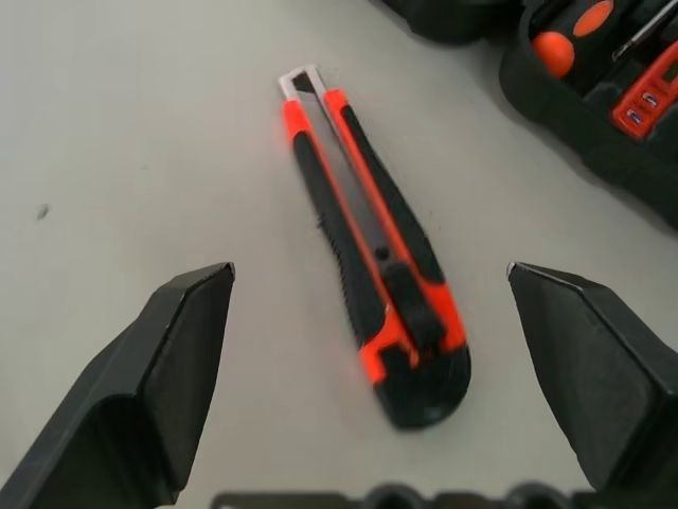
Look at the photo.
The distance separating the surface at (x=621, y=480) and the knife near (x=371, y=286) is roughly 9.4 centimetres.
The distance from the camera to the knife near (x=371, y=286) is 14.9 centimetres.
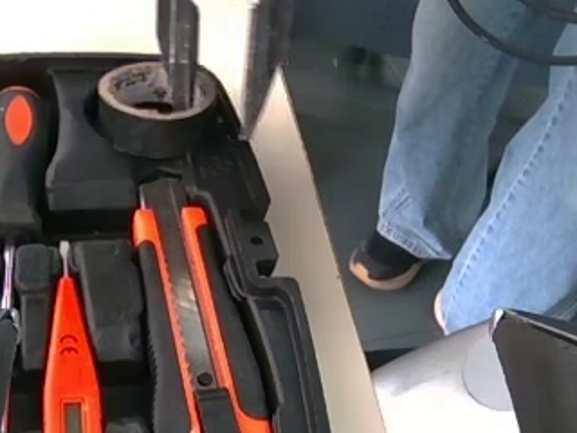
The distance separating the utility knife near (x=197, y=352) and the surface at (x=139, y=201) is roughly 8.1 centimetres.
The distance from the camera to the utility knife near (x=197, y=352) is 23.0 centimetres.
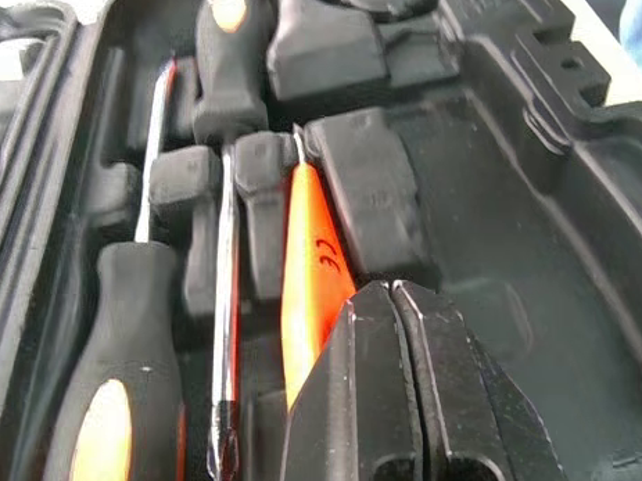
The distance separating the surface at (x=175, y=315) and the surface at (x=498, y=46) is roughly 11.3 centimetres.
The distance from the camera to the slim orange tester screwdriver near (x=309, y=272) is 11.2 centimetres.
